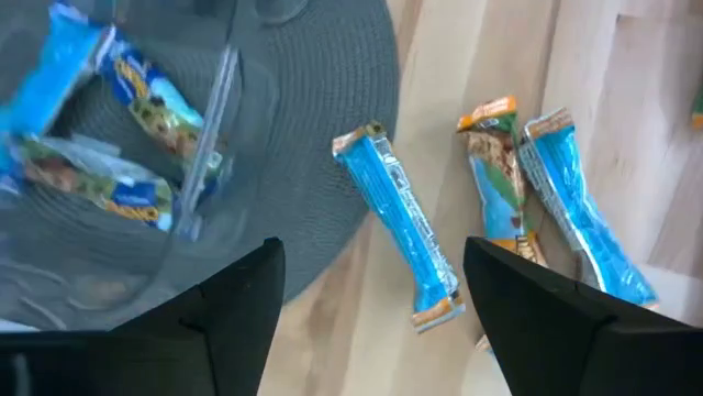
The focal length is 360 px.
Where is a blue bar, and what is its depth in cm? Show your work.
Pixel: (398, 223)
Edge pixels: (354, 130), (445, 321)
Size in pixels = √((445 - 354)² + (321 - 130)²) = 212 px
Actual size ≈ 13.3 cm
Distance = focal length · actual size / size in pixels = 360 · 13.3 / 212 = 22.6 cm
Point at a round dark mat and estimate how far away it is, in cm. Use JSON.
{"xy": [320, 144], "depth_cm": 24.6}
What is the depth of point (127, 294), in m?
0.242
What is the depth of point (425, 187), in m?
0.239
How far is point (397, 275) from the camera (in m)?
0.234
